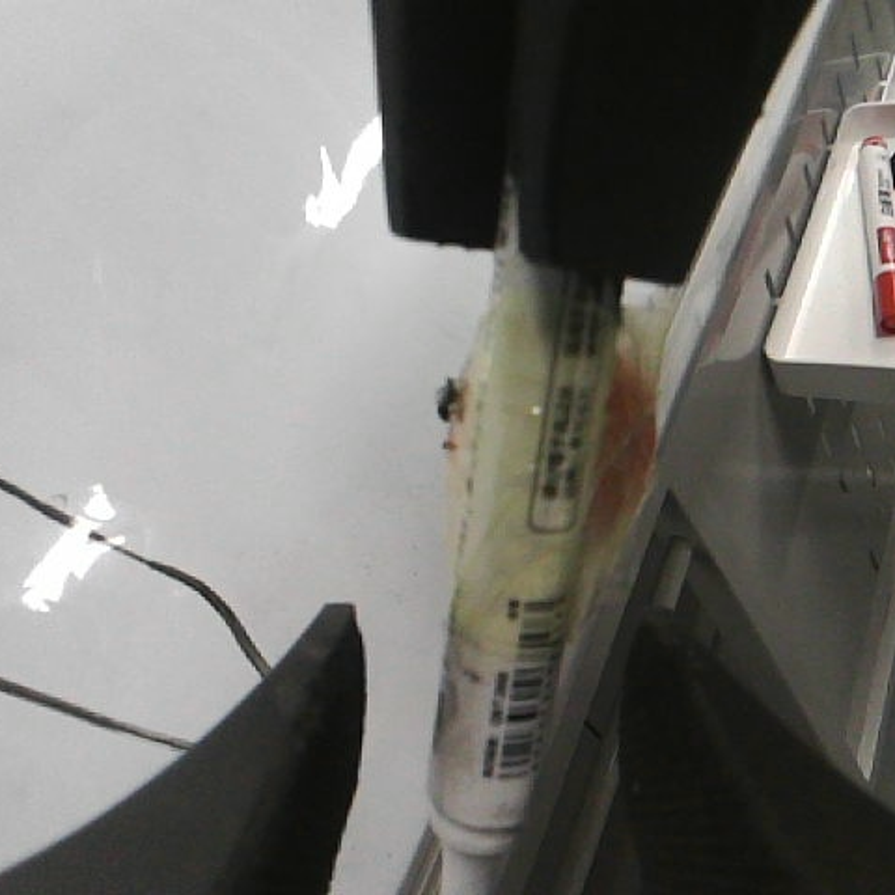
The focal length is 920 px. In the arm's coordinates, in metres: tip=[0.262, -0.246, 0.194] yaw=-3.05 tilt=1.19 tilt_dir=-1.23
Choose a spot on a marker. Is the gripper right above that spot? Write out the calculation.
Marker: pixel (541, 558)
Going straight down, the gripper lands at: (491, 671)
Error right in the picture ≈ 0.013 m
Error up in the picture ≈ 0.007 m
Picture right, in the arm's axes = (cos(yaw), sin(yaw)) = (cos(-3.05), sin(-3.05)) = (-0.996, -0.091)
Picture up, in the arm's axes = (-sin(yaw), cos(yaw)) = (0.091, -0.996)
Move = error right × picture right + error up × picture up = 0.013 × (-0.996, -0.091) + 0.007 × (0.091, -0.996) = (-0.012, -0.008) m
Goal = tip + move = (0.262, -0.246) + (-0.012, -0.008) = (0.250, -0.254) m
Length of the move = √((-0.012)² + (-0.008)²) = 0.014 m
Lined up (within 0.02 m)? 0.014 < 0.02, so yes
